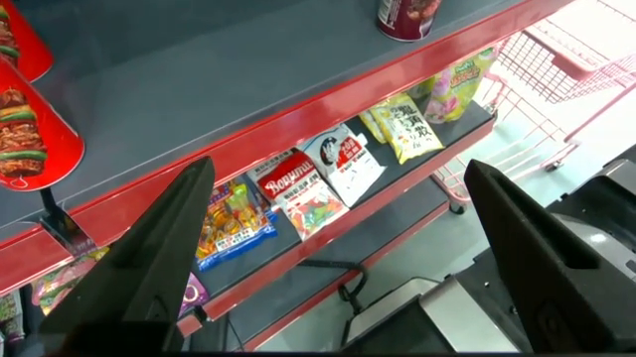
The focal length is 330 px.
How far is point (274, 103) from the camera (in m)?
0.318
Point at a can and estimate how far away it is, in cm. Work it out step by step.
Location: (404, 15)
Opposite edges: (377, 20), (432, 20)
Span in pixels = 432 - 377 = 55 px
Physical span ~ 6.2 cm
Distance = focal length * physical span / span in pixels = 330 * 6.2 / 55 = 37.2 cm
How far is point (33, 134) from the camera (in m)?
0.232
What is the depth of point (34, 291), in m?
0.597
